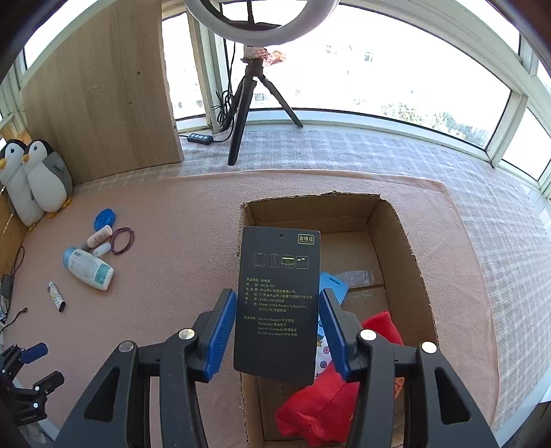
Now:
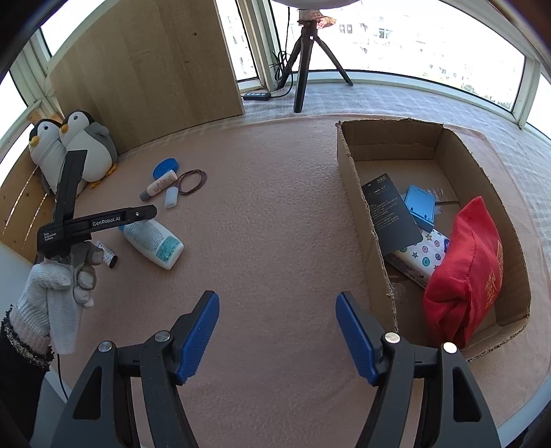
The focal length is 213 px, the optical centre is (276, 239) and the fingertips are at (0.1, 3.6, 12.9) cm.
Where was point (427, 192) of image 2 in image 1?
[342, 280]
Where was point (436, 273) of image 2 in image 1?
[290, 401]
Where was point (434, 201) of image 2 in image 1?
[348, 289]
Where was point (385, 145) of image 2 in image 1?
[303, 221]
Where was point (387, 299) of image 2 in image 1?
[241, 411]
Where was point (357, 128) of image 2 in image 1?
[268, 206]
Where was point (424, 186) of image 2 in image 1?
[343, 268]
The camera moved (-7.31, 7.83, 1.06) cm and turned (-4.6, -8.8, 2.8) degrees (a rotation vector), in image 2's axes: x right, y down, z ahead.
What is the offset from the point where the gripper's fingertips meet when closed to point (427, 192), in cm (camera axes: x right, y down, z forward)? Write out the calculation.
Match in image 1: (342, 280)
Lens distortion: too large to triangulate
Depth ≈ 21.1 cm
Right of the camera ≈ 18.8 cm
Down from the camera ≈ -5.8 cm
Offset = (right, down, depth) - fingertips = (18.8, -5.8, 21.1) - (0.1, 3.6, 12.9) = (18.7, -9.4, 8.2) cm
Between the fingers? no
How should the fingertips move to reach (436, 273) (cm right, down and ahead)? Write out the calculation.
Match in image 1: (290, 401)
Lens distortion: too large to triangulate
Depth ≈ 10.9 cm
Right of the camera ≈ 10.5 cm
Down from the camera ≈ 2.2 cm
Offset = (right, down, depth) - fingertips = (10.5, 2.2, 10.9) - (0.1, 3.6, 12.9) = (10.4, -1.4, -2.0) cm
Between the fingers? no
